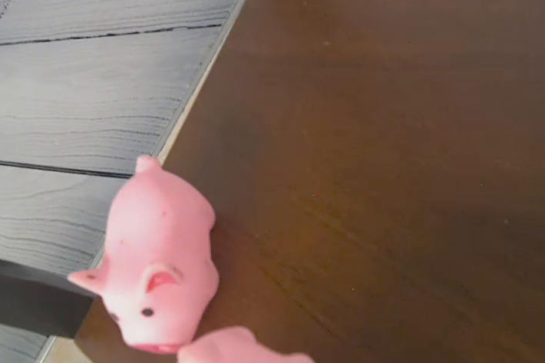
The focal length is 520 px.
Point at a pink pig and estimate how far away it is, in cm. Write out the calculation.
Pixel: (153, 278)
Endpoints: (107, 231), (214, 293)
Size in pixels = √((214 − 107)² + (293 − 231)²) = 124 px
Real size ≈ 3.3 cm
Depth = focal length × real size / size in pixels = 520 × 3.3 / 124 = 13.8 cm
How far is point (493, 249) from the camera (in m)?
0.11
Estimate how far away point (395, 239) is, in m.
0.13
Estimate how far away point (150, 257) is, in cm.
13.2
